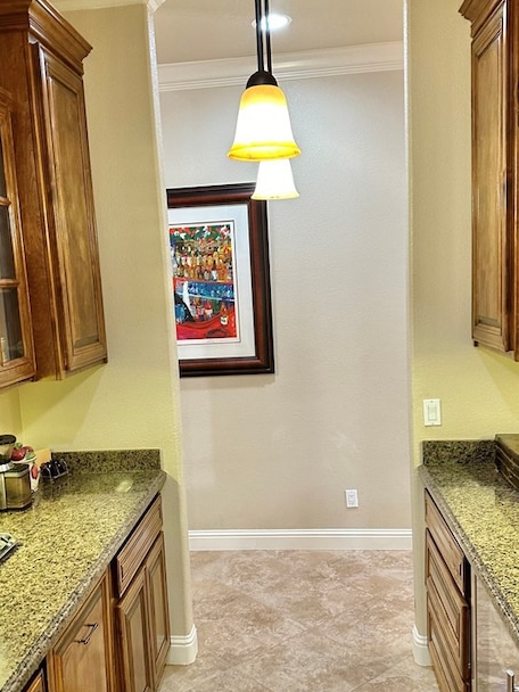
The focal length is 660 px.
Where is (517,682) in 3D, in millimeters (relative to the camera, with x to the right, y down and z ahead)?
(594, 776, 1505)

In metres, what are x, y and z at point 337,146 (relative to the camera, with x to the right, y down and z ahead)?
(0.43, -1.10, 3.70)

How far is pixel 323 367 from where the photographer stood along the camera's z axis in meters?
3.83

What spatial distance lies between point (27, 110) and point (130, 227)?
65 cm

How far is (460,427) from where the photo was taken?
2634 mm

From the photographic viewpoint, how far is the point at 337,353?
3816 mm

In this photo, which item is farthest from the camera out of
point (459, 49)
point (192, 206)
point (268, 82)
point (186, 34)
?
point (192, 206)

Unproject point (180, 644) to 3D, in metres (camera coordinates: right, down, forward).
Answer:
(-0.35, 1.31, 2.81)

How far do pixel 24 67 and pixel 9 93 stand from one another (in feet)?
0.31

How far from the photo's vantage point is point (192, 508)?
4.01 metres

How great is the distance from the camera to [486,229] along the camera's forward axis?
2.35m

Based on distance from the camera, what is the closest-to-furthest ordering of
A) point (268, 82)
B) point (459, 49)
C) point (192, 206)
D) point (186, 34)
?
point (268, 82) → point (459, 49) → point (186, 34) → point (192, 206)

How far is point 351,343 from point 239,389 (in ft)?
2.32

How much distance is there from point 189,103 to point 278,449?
2.04 m

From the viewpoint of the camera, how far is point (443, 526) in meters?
2.22

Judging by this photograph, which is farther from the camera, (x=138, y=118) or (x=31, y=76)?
(x=138, y=118)

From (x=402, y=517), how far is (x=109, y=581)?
2.33 metres

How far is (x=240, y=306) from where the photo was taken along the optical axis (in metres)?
3.84

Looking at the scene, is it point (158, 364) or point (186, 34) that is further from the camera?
point (186, 34)

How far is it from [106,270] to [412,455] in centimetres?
146

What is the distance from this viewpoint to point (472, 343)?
8.55ft

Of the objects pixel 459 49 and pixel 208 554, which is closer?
pixel 459 49

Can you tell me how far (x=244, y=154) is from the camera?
201 cm
